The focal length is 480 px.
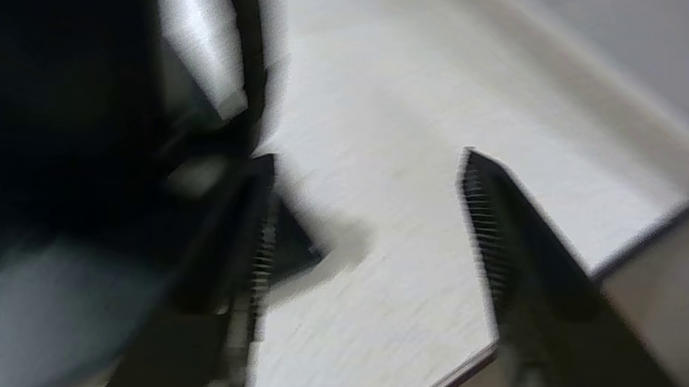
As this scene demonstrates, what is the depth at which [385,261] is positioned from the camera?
1.033 feet

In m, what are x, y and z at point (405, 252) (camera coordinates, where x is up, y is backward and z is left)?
(-0.040, -0.323, -0.041)

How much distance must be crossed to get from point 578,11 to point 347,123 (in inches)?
11.52

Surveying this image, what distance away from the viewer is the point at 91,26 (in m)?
0.20

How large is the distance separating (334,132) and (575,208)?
208 mm

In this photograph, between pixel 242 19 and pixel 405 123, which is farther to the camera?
pixel 405 123

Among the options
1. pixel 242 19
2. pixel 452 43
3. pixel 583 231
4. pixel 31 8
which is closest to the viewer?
pixel 31 8

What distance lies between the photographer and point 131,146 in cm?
25.1

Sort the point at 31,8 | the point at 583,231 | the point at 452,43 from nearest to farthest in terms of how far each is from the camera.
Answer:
the point at 31,8, the point at 583,231, the point at 452,43

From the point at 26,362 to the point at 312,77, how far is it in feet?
0.97

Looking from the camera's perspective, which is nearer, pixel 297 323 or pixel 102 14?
pixel 102 14

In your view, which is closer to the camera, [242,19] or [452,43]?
[242,19]

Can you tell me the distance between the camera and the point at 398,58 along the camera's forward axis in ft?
1.53

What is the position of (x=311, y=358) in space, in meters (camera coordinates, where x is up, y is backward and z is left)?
(-0.092, -0.264, 0.019)

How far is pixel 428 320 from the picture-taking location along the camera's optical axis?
0.30 meters

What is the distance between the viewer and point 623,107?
472 millimetres

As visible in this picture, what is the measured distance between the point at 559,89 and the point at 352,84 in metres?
0.23

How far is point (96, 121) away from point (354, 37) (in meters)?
0.30

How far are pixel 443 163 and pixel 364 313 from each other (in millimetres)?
154

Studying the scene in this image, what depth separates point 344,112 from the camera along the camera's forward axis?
397 mm

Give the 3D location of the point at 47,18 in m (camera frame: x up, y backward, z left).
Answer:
(0.071, -0.187, 0.121)

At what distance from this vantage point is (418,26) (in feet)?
1.69

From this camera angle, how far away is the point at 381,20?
506mm
